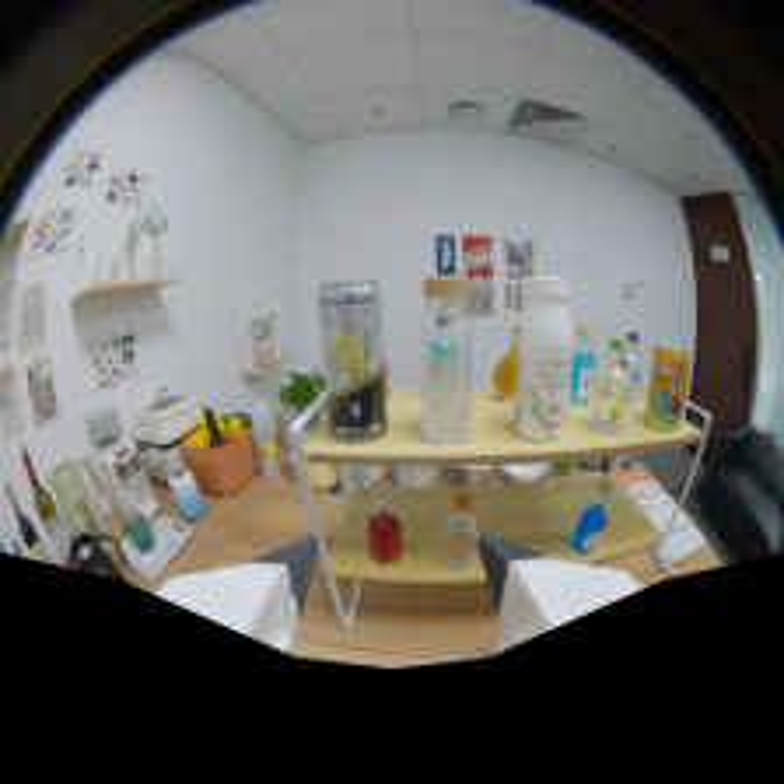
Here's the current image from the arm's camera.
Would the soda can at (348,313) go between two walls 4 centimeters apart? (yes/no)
no
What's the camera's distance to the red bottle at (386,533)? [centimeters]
approximately 31.4 centimeters
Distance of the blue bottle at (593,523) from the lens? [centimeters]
approximately 28.4 centimeters
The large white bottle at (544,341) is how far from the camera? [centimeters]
approximately 23.2 centimeters
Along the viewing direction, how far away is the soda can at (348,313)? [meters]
approximately 0.242 meters
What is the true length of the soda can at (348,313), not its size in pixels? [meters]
approximately 0.137 meters
